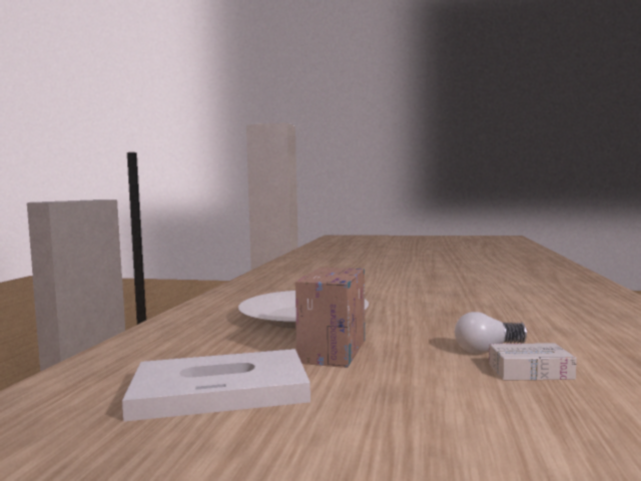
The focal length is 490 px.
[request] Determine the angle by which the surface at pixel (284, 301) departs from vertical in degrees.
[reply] 66
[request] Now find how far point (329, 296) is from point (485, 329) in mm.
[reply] 189
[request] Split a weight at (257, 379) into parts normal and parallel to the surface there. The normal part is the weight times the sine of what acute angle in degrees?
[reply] 90
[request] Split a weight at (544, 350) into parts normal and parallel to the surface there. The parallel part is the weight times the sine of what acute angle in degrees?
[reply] 0
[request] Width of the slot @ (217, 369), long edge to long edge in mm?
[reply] 30
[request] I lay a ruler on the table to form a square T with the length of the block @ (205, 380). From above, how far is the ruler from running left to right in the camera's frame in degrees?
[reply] 79
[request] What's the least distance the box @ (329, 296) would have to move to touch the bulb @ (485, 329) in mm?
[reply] 115
